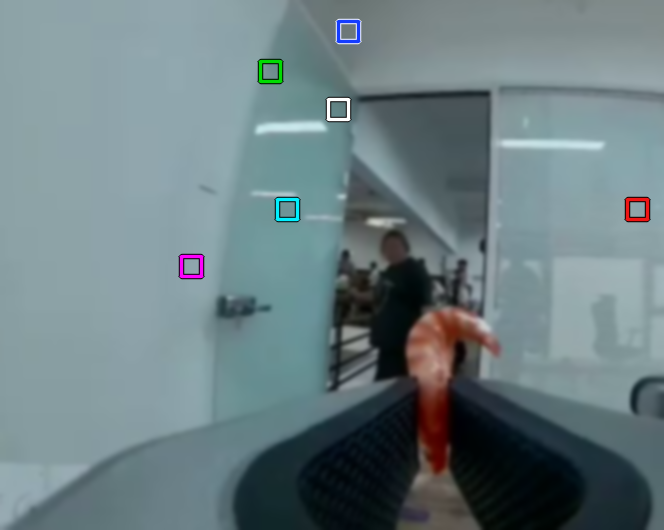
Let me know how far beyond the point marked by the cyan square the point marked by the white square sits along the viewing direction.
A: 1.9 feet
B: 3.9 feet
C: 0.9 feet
C: 0.9 feet
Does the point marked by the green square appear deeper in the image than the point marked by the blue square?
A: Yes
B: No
B: No
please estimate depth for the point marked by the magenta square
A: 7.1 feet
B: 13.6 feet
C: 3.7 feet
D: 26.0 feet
C: 3.7 feet
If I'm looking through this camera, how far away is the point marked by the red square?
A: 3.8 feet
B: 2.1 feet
A: 3.8 feet
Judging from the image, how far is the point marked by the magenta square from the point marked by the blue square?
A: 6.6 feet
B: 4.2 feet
A: 6.6 feet
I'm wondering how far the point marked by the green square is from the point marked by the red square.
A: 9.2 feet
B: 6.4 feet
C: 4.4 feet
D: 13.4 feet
B: 6.4 feet
